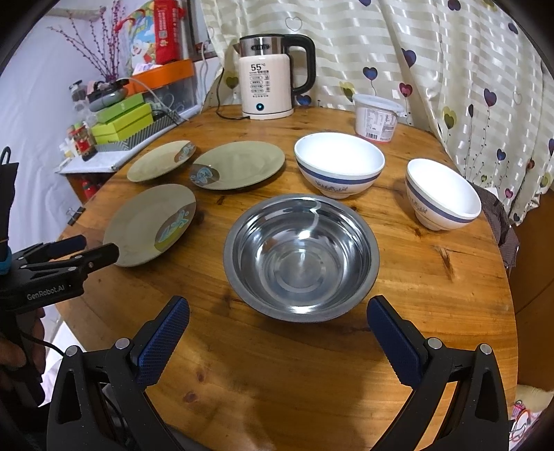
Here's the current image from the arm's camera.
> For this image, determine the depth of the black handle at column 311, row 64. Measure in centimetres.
Roughly 40.3 centimetres
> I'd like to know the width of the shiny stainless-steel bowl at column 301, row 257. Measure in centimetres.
Roughly 12.8 centimetres
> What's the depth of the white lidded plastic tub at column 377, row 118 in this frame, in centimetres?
Roughly 34.8 centimetres
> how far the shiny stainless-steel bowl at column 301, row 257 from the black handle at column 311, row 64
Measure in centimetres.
Roughly 49.6 centimetres
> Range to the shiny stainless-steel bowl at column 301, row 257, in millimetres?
Roughly 209 millimetres
